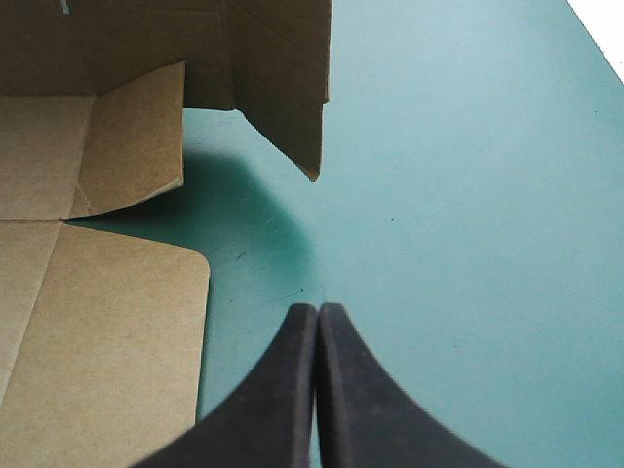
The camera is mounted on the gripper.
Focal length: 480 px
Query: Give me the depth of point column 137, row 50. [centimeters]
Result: Its depth is about 30.6 cm.
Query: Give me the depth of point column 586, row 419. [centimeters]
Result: Its depth is about 25.1 cm.
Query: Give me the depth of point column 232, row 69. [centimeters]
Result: Its depth is about 31.2 cm.
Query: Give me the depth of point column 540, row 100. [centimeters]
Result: Its depth is about 40.9 cm.
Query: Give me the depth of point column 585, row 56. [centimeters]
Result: Its depth is about 45.3 cm.
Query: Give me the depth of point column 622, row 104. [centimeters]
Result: Its depth is about 41.0 cm.
